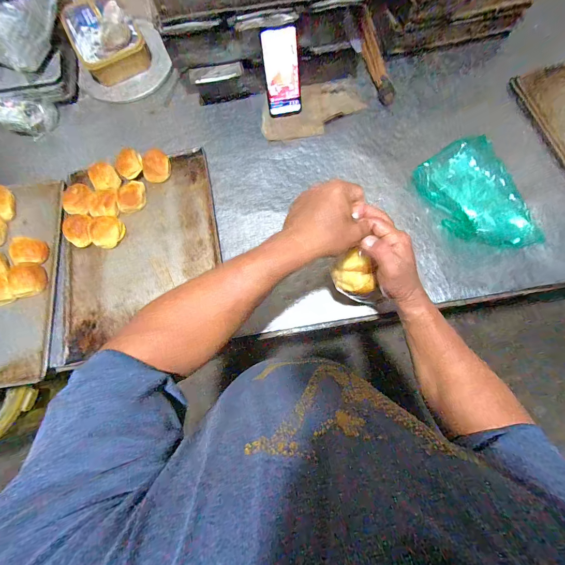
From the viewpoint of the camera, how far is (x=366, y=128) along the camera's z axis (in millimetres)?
717

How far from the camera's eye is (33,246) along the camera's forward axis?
0.605 m

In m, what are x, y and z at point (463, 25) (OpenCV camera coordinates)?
(0.430, -0.611, 0.694)

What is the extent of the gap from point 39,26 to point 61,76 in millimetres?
93

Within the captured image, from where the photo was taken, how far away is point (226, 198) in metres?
0.675

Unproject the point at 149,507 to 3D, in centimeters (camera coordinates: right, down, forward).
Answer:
(-7.4, 12.5, 16.2)

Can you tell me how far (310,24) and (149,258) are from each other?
600mm

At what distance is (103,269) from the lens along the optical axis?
0.625m

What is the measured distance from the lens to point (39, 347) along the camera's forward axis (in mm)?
576

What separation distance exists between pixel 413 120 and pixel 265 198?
1.368 feet

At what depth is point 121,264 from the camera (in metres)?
0.625

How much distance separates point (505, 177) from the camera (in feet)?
1.930

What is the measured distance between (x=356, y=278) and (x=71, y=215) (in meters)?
0.629

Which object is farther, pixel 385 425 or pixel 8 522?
pixel 385 425

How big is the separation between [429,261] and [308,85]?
19.92 inches

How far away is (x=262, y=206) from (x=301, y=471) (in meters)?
0.560

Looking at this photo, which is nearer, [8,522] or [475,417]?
[8,522]

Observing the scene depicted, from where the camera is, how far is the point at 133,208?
0.657 metres

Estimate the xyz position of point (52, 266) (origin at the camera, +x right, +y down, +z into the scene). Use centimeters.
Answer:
(-48.8, -3.5, 61.8)

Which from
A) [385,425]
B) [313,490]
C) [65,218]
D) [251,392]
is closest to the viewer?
[313,490]

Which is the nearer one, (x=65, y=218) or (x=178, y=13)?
(x=178, y=13)

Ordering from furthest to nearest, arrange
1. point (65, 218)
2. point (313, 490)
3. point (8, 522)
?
1. point (65, 218)
2. point (313, 490)
3. point (8, 522)

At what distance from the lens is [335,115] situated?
0.718 meters
